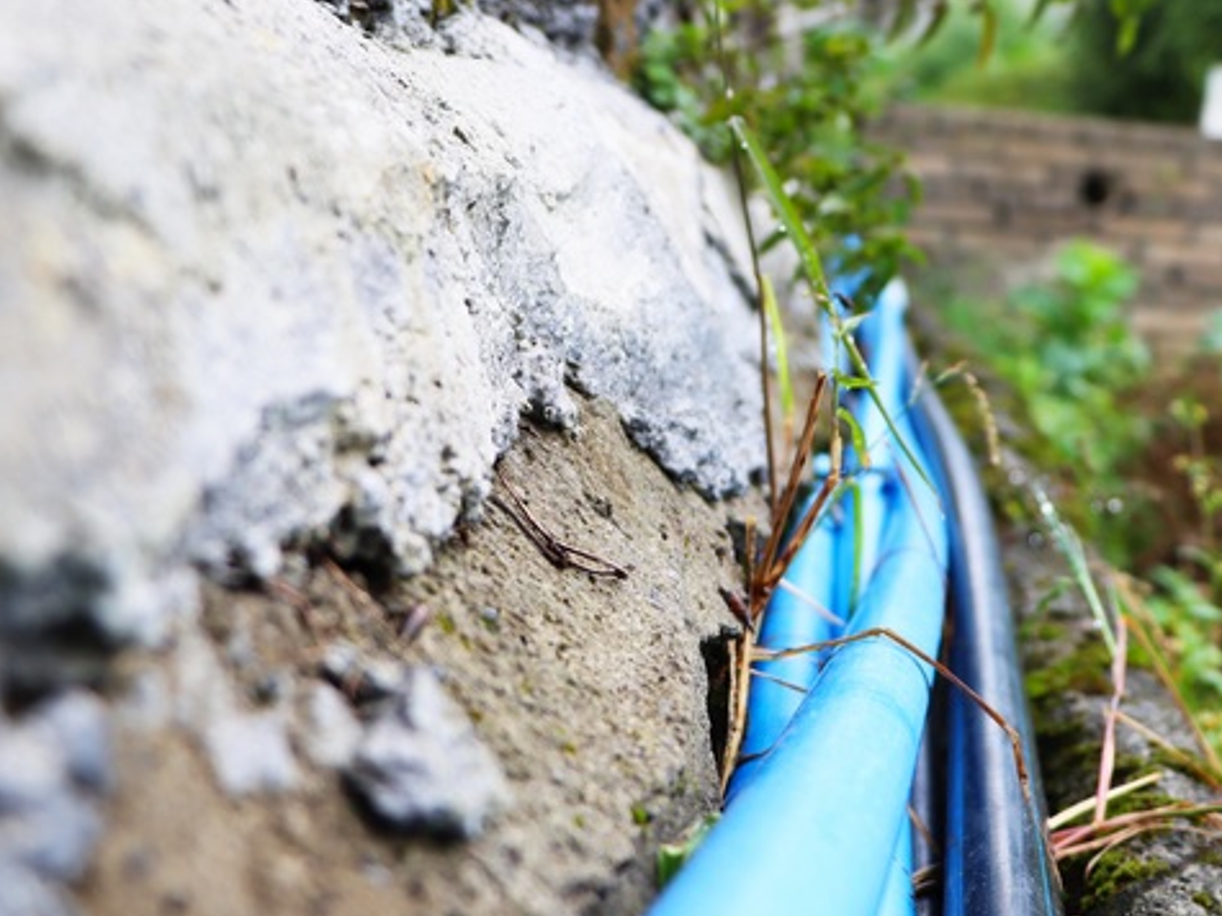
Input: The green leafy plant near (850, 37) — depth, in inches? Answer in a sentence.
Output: Looking through the camera, the green leafy plant near (850, 37) is about 29.5 inches away.
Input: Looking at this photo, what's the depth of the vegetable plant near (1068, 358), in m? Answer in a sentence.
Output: Seen from the camera, the vegetable plant near (1068, 358) lies at a depth of 1.398 metres.
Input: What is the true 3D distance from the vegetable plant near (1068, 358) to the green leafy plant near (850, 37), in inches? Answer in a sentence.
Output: The straight-line distance between the vegetable plant near (1068, 358) and the green leafy plant near (850, 37) is 28.7 inches.
